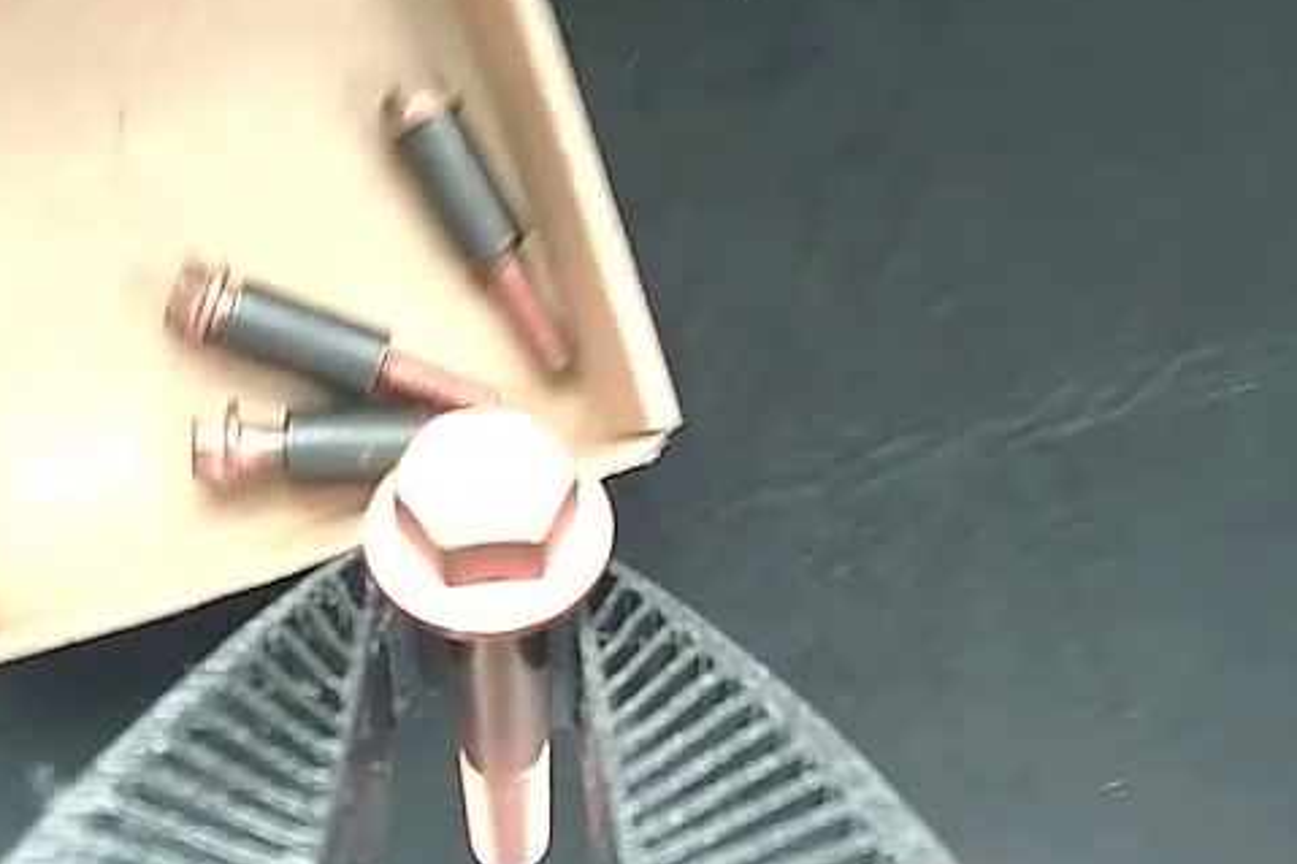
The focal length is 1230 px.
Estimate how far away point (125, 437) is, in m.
0.266
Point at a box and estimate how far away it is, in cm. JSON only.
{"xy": [71, 50], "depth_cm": 26.7}
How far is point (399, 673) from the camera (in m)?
0.113
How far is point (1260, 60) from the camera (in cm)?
36.6
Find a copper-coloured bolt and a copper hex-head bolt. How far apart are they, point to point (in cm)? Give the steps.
Copper-coloured bolt: pixel (253, 320), depth ≈ 26.3 cm
Copper hex-head bolt: pixel (434, 142), depth ≈ 27.5 cm
Gap across the image ≈ 5.5 cm
Depth gap = 27.5 − 26.3 = 1.2 cm
Total distance = √(gap across the image² + depth gap²) = √(5.5² + 1.2²) = 5.6 cm
